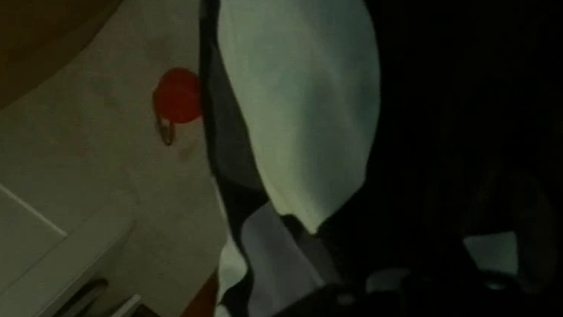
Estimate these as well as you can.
From the viewpoint of this photo, the blanket at (305, 79) is 0.18m away.
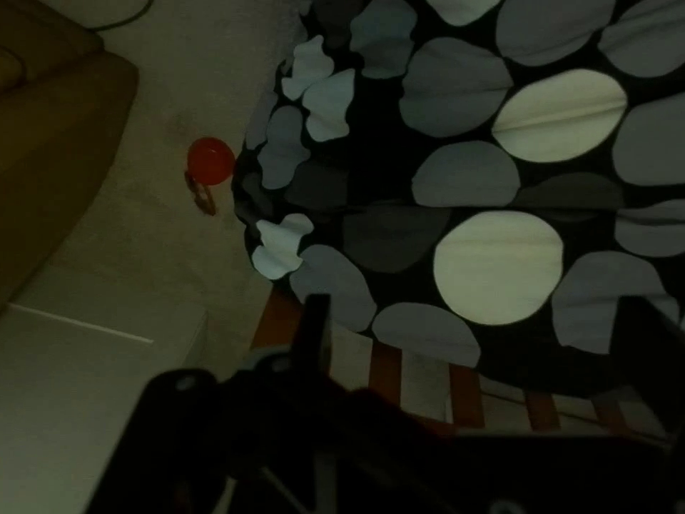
From the viewpoint of this photo, the armchair at (18, 143) is 0.87m away.
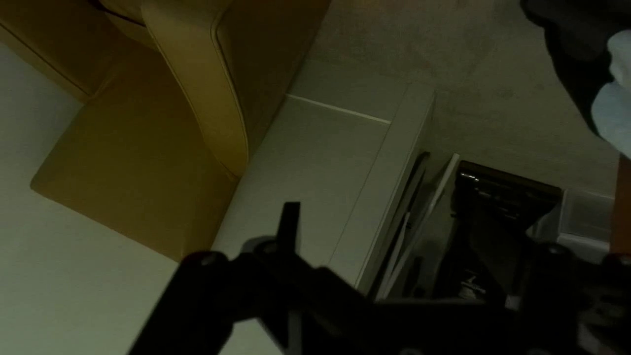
From the viewpoint of this photo, the blanket at (614, 113) is 0.23m away.
